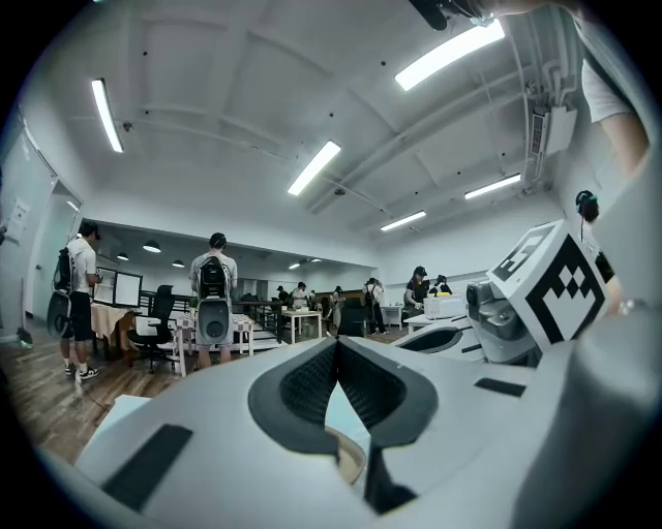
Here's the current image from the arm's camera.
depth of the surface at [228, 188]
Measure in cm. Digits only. 276.5
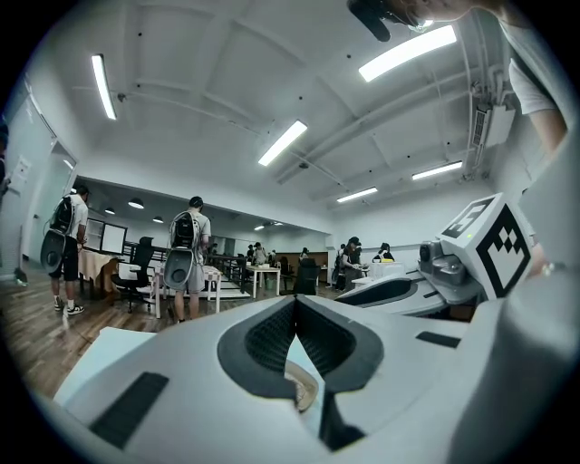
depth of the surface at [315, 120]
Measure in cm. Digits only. 220.0
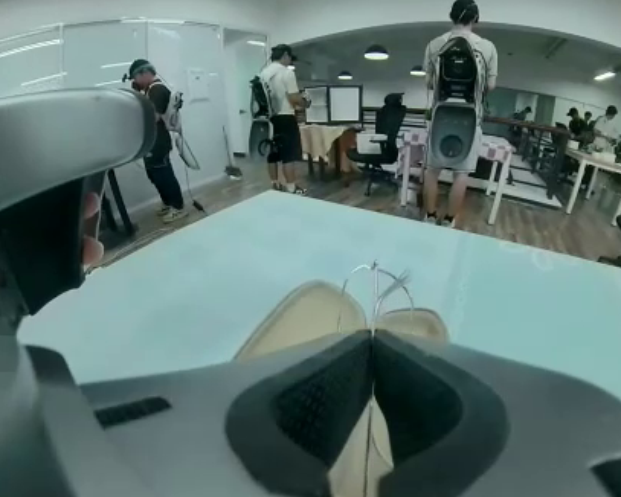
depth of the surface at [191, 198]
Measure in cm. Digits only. 293.8
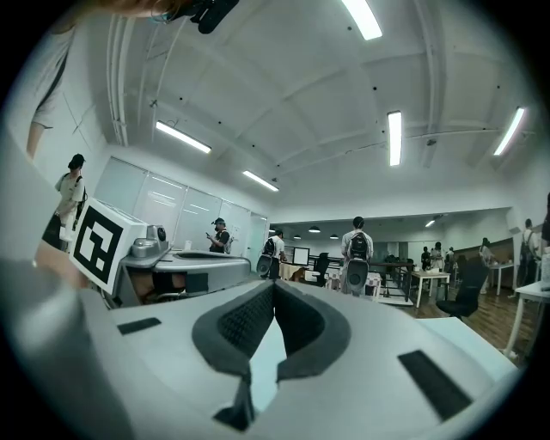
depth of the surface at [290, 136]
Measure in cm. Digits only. 276.7
